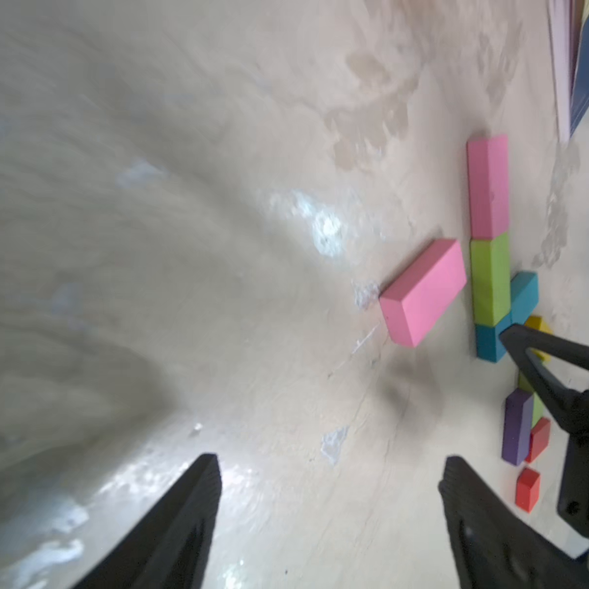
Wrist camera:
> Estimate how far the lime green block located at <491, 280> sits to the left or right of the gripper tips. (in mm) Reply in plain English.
With respect to the gripper tips, the lateral displacement of the lime green block located at <491, 280> is 105 mm to the right.
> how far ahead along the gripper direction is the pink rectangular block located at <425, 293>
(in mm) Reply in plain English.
Moving straight along its axis, the tool tip reaches the level of the pink rectangular block located at <425, 293> after 86 mm.
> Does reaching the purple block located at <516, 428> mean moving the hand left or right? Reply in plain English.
The purple block located at <516, 428> lies to the gripper's right.
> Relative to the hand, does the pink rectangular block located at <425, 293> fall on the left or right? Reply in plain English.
In the photo, the pink rectangular block located at <425, 293> is found to the right of the gripper.
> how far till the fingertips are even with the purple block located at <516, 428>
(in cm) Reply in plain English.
The remaining forward travel before the fingers are even with the purple block located at <516, 428> is 14.8 cm.
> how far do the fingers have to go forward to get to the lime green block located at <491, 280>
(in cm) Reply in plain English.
Looking down the gripper's axis, the fingertips are behind the lime green block located at <491, 280> by 13.8 cm.
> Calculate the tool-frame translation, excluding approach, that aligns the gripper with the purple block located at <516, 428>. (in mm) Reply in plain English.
In gripper coordinates, pointing the fingers straight at the purple block located at <516, 428> calls for a shift of 164 mm to the right and 153 mm down.
